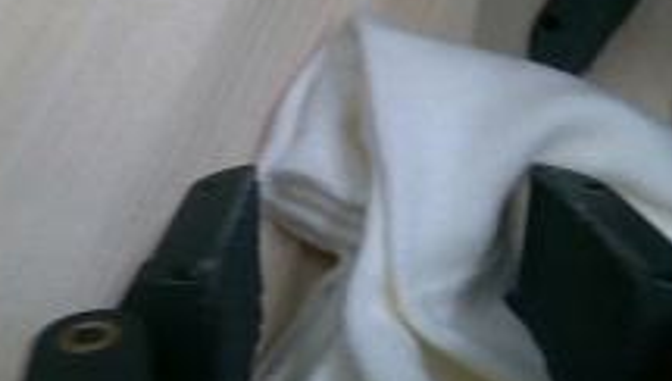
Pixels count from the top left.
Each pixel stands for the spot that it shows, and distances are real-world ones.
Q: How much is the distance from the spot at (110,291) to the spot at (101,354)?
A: 5.3 centimeters
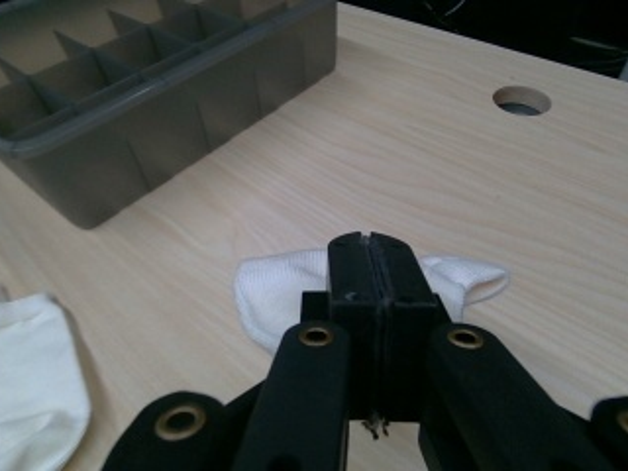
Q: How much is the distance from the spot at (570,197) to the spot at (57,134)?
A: 33.0 centimeters
